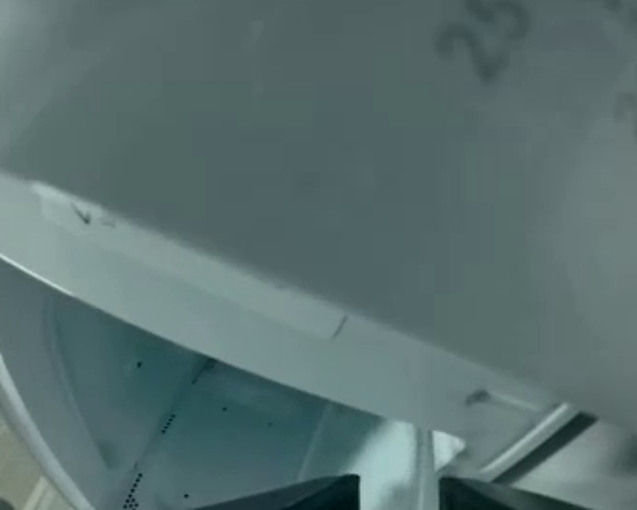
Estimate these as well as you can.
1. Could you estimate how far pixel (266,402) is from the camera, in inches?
Pixel (266,402) sits about 14.9 inches away.
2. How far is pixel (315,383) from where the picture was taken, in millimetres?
Pixel (315,383) sits about 69 millimetres away.
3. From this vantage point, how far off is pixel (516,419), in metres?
Looks like 0.061 metres.
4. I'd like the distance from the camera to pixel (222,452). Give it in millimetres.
Roughly 301 millimetres from the viewpoint.
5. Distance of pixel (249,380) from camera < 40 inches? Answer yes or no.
Yes
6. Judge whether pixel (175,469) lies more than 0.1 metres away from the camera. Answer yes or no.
Yes
